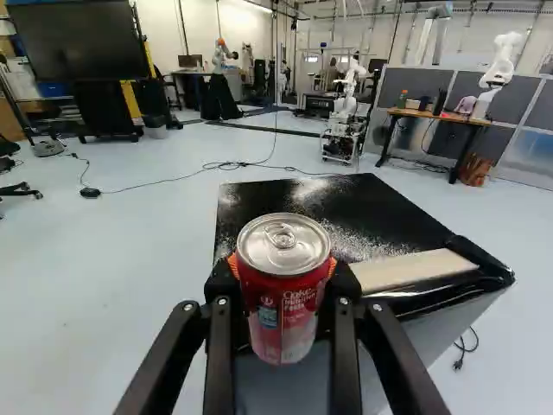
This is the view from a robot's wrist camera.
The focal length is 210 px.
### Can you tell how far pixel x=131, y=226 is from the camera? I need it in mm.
1649 mm

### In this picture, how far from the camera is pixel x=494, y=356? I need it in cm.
96.3 cm

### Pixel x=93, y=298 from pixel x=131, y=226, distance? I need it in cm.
68.0 cm

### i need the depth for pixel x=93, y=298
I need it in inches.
43.7 in

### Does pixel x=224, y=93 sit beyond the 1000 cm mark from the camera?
no

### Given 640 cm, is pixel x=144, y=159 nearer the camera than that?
yes

